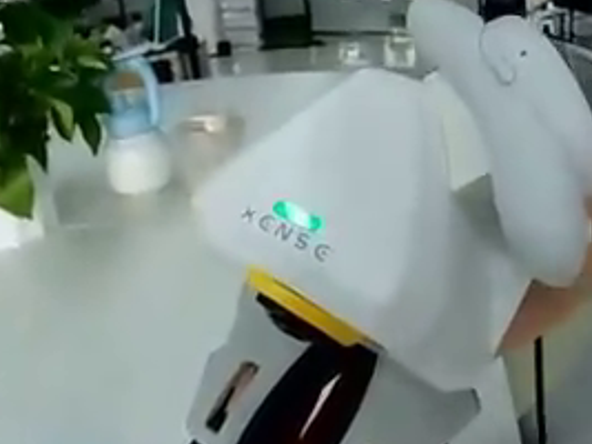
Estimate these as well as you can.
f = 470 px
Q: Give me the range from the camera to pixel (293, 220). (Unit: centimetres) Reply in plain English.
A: Pixel (293, 220) sits 10.4 centimetres from the camera.
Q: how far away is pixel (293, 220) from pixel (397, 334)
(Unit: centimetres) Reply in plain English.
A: As the crow flies, pixel (397, 334) to pixel (293, 220) is 3.3 centimetres.
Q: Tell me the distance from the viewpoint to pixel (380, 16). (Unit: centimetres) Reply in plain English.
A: Looking through the camera, pixel (380, 16) is about 493.8 centimetres away.
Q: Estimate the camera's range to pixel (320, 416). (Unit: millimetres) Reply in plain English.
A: Pixel (320, 416) has a depth from the camera of 154 millimetres.
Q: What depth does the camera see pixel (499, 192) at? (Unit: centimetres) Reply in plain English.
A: In this image, the depth of pixel (499, 192) is roughly 10.2 centimetres.
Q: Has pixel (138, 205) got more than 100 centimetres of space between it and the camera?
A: no
